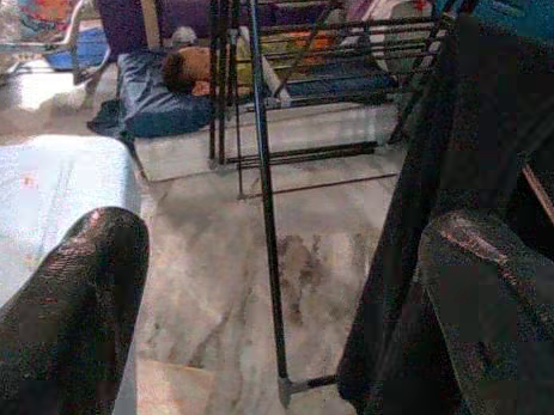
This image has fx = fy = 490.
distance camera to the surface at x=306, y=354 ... 93.3 cm.
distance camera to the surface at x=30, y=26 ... 175.6 cm.
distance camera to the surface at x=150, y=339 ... 96.0 cm.
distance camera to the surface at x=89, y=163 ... 28.0 cm.
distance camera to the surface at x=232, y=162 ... 130.9 cm.
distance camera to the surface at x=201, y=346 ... 94.8 cm.
